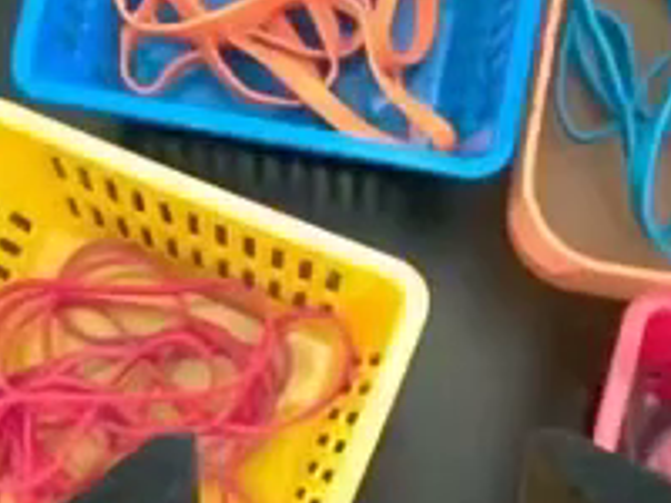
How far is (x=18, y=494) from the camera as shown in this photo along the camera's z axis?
276mm

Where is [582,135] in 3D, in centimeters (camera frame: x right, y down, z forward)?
(6.3, -3.0, 29.3)

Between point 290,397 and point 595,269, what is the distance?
0.088 m

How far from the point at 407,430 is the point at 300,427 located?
29 mm

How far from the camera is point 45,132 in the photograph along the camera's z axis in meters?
0.241

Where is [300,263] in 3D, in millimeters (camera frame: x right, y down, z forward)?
(-9, 3, 252)

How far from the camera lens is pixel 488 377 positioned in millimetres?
290

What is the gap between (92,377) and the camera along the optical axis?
282mm

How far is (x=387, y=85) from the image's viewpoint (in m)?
0.280

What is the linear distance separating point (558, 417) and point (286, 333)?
0.074 m

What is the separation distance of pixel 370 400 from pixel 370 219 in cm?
7.7

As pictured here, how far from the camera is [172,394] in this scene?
0.917ft

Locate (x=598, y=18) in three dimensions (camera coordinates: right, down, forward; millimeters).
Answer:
(69, -62, 301)

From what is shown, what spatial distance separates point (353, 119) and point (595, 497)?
206 millimetres

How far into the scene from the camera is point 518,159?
0.244 meters

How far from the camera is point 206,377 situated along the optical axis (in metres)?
0.282

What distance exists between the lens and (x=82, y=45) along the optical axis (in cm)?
26.9

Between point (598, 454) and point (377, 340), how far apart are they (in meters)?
0.157
